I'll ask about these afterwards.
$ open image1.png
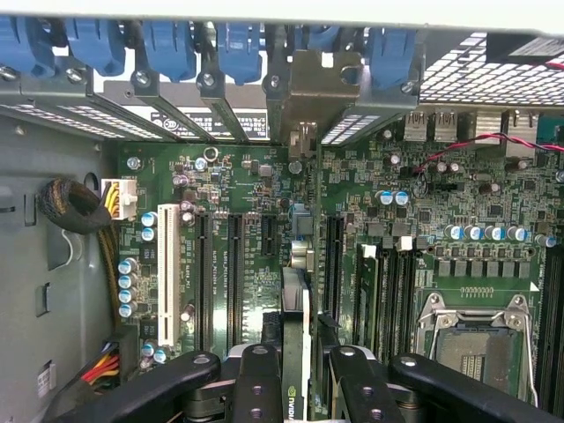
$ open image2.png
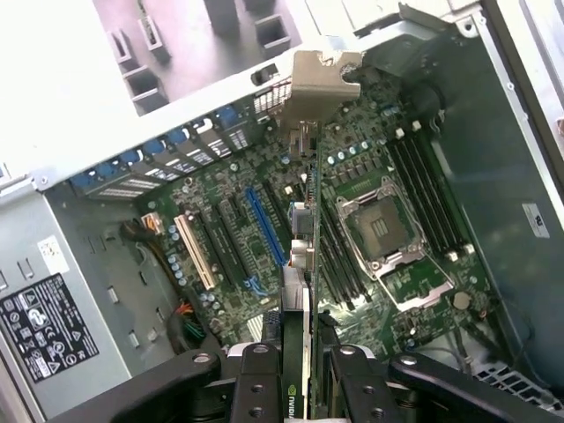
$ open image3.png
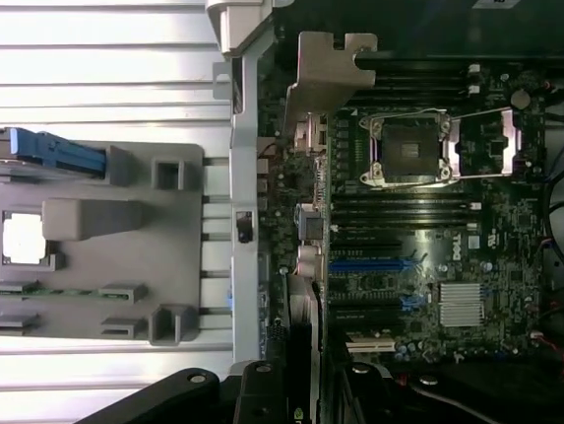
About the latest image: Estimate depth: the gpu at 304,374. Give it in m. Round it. 0.13m
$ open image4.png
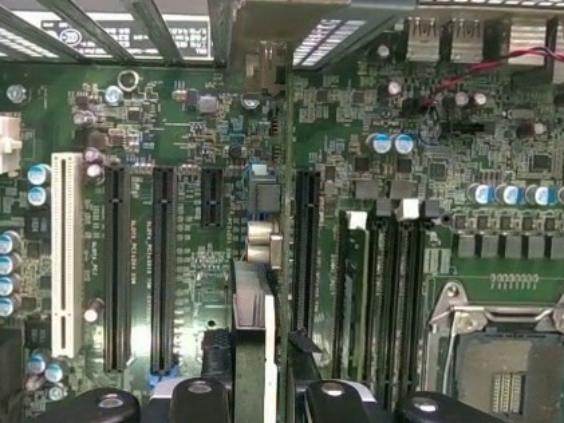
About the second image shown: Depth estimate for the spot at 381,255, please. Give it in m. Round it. 0.39m
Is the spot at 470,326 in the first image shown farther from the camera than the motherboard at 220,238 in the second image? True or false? False
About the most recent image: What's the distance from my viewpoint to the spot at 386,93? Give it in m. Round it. 0.23m
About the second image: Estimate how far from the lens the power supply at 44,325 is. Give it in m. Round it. 0.24m
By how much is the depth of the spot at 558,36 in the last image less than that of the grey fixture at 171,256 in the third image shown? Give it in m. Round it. 0.21m
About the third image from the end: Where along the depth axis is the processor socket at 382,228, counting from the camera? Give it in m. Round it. 0.39m
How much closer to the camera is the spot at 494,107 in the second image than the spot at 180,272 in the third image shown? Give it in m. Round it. 0.15m
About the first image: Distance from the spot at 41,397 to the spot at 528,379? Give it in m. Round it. 0.28m
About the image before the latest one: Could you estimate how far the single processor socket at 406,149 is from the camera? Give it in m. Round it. 0.39m
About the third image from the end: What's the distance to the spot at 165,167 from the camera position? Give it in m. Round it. 0.31m
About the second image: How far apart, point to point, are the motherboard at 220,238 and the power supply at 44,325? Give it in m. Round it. 0.18m
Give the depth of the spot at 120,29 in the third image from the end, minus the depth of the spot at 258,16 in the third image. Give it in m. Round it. 0.13m
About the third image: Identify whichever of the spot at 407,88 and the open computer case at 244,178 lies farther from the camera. The spot at 407,88
